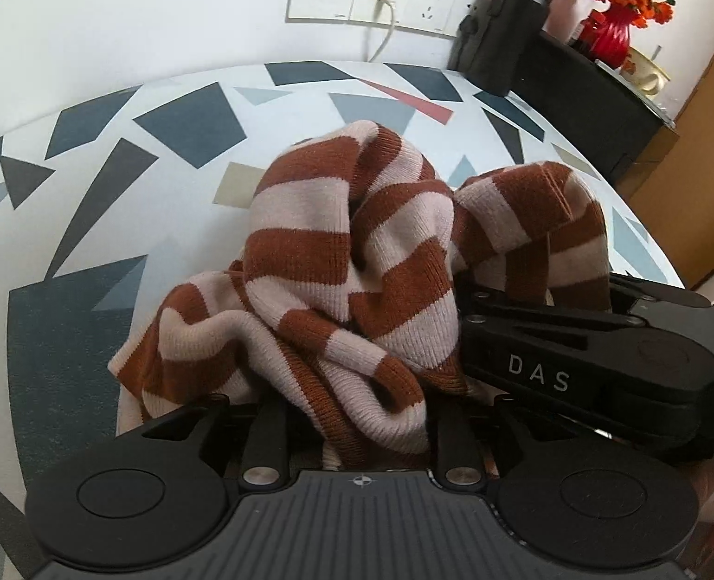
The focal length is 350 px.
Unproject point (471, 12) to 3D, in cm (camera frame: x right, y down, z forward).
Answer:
(17.5, -43.0, 38.6)

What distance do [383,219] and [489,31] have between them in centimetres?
50.8

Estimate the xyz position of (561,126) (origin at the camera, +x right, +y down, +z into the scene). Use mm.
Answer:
(338, -271, 455)

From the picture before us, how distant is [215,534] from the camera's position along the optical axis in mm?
42

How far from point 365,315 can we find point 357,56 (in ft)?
1.502

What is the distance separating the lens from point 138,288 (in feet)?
0.557

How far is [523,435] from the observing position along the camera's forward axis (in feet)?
0.221

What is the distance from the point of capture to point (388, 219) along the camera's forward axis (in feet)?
0.303

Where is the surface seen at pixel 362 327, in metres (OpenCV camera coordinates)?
(0.001, 0.010, 0.090)

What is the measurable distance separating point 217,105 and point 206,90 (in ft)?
0.124

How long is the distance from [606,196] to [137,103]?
0.577 m

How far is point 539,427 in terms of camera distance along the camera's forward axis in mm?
74

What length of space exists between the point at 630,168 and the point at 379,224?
55.4cm

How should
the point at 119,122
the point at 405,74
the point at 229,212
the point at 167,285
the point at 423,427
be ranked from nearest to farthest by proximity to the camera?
the point at 423,427
the point at 167,285
the point at 229,212
the point at 119,122
the point at 405,74

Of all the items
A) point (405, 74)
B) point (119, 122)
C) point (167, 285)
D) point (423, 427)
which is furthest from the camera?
point (405, 74)

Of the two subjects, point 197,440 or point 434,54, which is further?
point 434,54

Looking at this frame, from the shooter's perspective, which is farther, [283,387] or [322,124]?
[322,124]

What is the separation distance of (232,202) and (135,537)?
0.699ft

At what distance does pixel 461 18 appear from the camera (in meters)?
0.394

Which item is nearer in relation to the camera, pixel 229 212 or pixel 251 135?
pixel 229 212

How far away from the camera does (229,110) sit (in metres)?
0.278

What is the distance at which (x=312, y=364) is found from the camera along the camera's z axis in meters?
0.089

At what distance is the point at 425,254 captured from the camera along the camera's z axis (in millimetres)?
89
